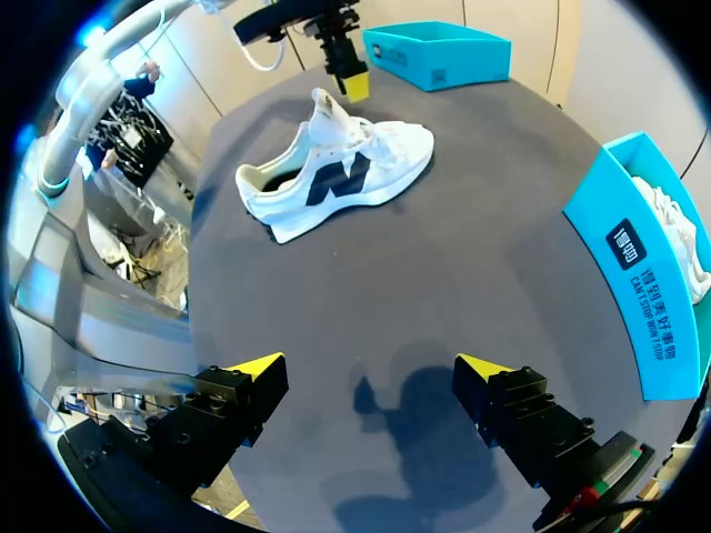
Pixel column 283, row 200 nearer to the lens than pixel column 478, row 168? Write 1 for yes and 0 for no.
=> 1
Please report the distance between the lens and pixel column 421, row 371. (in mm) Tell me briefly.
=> I'd estimate 237 mm.
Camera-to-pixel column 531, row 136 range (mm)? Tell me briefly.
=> Approximately 324 mm.
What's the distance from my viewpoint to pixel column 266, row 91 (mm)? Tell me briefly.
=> Depth: 658 mm.
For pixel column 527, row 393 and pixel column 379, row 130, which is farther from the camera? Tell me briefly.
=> pixel column 379, row 130
